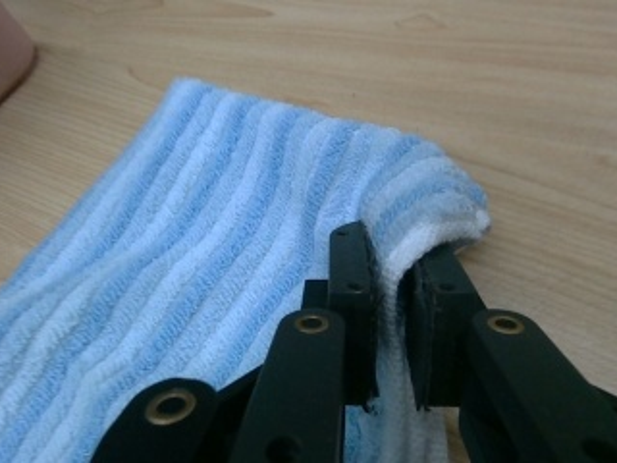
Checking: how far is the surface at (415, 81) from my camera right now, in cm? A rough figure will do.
16
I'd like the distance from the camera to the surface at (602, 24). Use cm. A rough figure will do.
15
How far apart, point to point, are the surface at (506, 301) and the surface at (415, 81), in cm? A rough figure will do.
9
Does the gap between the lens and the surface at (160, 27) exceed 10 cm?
Yes
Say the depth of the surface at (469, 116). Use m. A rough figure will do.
0.14
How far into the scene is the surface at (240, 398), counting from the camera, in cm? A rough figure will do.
6
